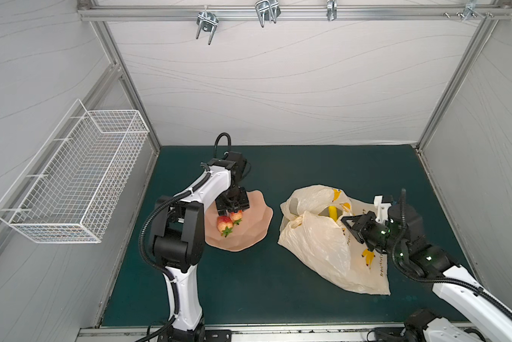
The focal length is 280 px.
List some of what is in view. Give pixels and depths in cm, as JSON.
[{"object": "banana print plastic bag", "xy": [313, 227], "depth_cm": 76.4}]
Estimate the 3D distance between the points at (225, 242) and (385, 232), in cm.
51.6
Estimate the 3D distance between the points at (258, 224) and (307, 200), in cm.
19.5
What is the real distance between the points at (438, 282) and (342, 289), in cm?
34.0
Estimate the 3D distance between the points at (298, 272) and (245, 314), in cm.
20.1
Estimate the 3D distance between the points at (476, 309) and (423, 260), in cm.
11.3
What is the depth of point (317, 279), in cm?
81.6
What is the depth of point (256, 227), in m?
0.97
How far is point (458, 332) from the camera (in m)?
0.60
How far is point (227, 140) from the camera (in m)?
0.88
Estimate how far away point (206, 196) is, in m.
0.59
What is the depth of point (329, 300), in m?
0.82
